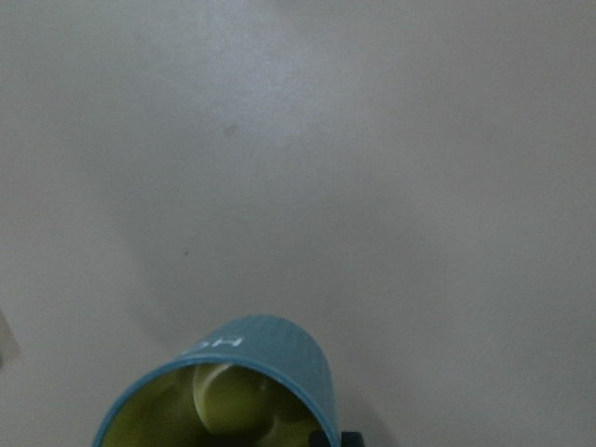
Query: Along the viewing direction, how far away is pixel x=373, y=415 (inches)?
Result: That's 12.8 inches.
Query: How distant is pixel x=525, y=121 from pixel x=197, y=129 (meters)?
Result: 0.268 meters
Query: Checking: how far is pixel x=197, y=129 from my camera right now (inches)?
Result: It's 14.9 inches away.
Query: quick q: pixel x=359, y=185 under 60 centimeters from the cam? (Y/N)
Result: Y
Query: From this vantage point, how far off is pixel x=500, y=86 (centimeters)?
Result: Roughly 33.8 centimeters from the viewpoint.
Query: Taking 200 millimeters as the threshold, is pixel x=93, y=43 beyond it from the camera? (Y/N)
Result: Y
